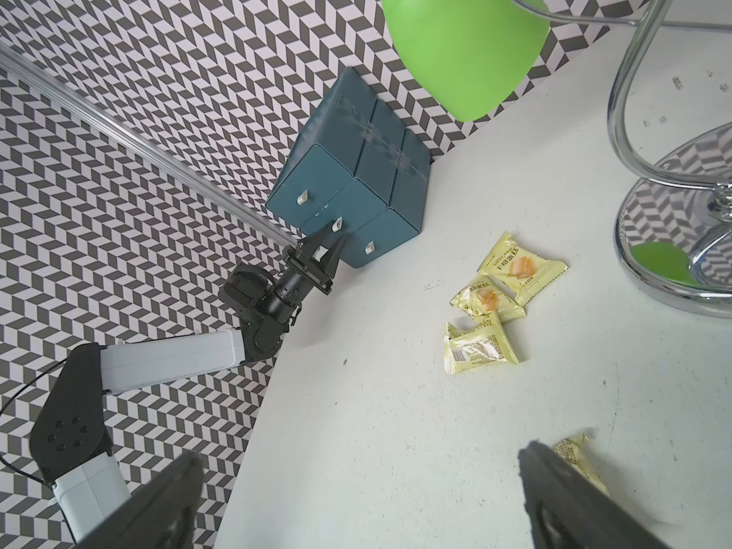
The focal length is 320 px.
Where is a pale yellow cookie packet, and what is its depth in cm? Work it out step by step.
Location: (526, 271)
Endpoints: (492, 248), (544, 286)
Span in the image = sqrt((544 - 492)^2 + (286 - 248)^2) = 64 px
True span: about 6.6 cm
Depth = focal length * true span / span in the image = 320 * 6.6 / 64 = 33.0 cm
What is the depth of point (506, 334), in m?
0.319
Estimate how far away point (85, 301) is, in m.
0.703
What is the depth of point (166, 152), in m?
0.838
